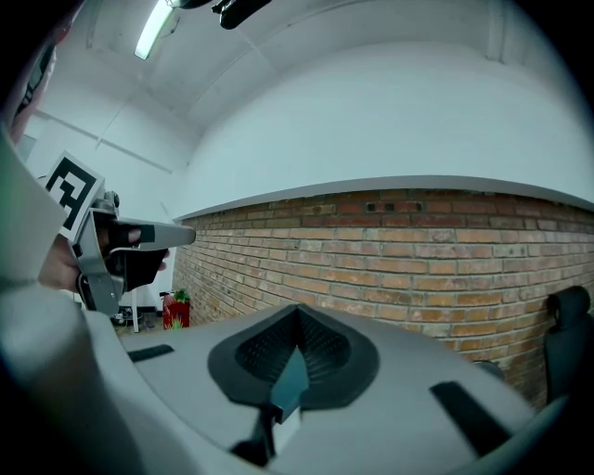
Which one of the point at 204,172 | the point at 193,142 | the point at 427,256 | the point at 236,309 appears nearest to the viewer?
the point at 427,256

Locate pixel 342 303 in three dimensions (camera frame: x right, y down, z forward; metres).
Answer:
(0.178, 0.269, 0.502)

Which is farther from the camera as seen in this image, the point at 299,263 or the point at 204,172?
the point at 204,172

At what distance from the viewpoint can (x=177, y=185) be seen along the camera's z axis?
5.423 feet

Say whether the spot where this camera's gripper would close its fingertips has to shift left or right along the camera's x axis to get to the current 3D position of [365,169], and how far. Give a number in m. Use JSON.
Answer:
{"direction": "right", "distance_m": 0.242}

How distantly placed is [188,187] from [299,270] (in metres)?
1.68

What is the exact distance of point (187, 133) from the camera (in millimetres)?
1663

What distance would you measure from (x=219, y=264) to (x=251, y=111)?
4.642ft

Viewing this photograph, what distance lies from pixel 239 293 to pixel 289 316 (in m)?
0.83

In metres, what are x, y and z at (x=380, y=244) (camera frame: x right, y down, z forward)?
(0.315, 0.035, 0.483)

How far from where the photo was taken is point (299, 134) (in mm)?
633

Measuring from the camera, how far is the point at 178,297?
1061mm

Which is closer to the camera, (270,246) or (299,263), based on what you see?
(299,263)

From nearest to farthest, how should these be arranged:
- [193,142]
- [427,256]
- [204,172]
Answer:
[427,256] → [204,172] → [193,142]

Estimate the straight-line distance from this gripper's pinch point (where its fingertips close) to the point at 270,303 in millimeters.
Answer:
643

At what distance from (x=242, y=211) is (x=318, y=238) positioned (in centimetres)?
60.4

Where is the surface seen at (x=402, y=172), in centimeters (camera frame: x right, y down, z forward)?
(34.0, -20.5, 37.0)

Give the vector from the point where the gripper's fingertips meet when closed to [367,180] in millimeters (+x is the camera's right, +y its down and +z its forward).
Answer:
(249, -244, 334)

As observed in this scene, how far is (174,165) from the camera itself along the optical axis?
159.1cm

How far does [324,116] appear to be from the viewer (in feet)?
1.91

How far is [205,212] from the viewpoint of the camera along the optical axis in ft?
3.61

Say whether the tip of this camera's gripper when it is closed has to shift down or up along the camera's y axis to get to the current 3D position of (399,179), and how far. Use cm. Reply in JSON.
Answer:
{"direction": "up", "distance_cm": 24.0}

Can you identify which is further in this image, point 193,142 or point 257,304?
point 193,142

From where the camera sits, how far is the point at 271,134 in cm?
76.0

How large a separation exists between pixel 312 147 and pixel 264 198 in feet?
1.16

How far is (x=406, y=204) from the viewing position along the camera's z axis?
1.502 ft

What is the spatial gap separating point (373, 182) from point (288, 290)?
0.58m
